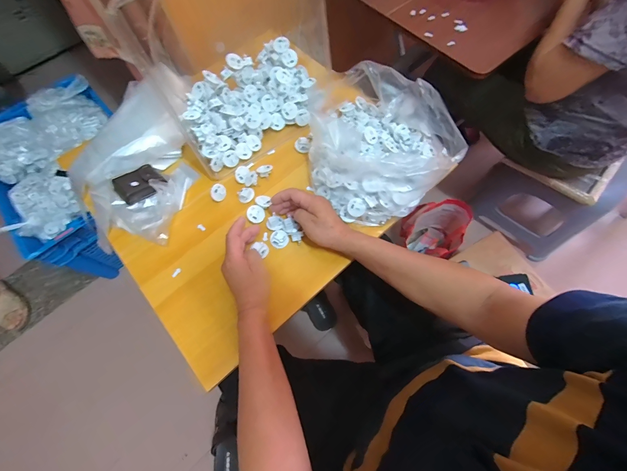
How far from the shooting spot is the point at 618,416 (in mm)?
185

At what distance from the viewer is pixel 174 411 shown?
1.038 meters

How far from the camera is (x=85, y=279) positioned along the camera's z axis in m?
1.053

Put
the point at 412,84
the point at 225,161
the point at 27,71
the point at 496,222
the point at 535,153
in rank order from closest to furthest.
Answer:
the point at 412,84, the point at 225,161, the point at 535,153, the point at 496,222, the point at 27,71

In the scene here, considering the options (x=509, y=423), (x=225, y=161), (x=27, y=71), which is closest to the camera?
(x=509, y=423)

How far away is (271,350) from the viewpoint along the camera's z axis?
422 millimetres

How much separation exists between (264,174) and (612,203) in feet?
2.878

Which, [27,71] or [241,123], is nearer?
[241,123]

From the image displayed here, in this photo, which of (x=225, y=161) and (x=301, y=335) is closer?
(x=225, y=161)

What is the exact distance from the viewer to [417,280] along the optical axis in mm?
427

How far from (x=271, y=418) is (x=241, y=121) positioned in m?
0.515

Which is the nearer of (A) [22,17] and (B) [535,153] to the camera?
(B) [535,153]

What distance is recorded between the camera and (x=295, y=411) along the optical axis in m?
0.392

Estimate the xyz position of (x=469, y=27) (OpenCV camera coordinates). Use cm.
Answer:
(35.6, -47.4, 66.2)

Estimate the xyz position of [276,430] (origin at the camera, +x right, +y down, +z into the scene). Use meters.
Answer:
(-0.044, 0.236, 0.352)

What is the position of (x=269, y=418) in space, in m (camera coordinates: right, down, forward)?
(-0.053, 0.225, 0.356)

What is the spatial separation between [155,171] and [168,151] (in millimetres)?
62

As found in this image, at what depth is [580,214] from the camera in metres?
0.776

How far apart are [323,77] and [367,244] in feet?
1.265

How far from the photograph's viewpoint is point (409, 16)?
0.696 metres

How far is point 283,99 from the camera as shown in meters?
0.608

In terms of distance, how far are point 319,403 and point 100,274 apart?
0.871 m

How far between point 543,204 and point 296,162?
72.2cm
